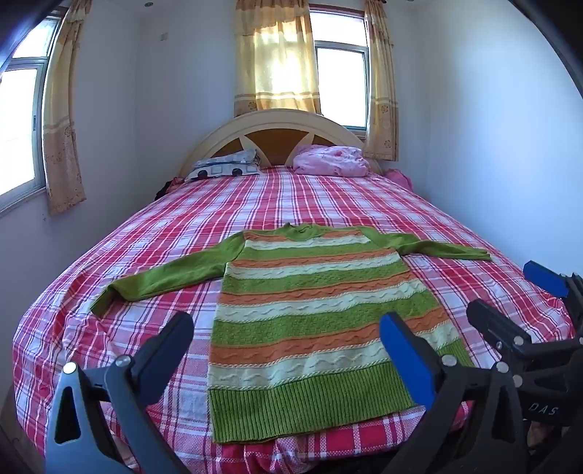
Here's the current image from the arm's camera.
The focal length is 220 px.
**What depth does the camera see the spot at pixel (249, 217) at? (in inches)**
Estimated at 30 in.

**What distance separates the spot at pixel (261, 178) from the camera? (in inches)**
Close to 56 in.

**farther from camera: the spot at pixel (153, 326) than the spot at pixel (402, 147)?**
no

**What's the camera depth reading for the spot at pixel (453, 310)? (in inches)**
I'd say 12 in.

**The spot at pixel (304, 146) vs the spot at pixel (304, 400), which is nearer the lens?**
Looks like the spot at pixel (304, 400).

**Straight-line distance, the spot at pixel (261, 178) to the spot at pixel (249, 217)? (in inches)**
approx 30 in

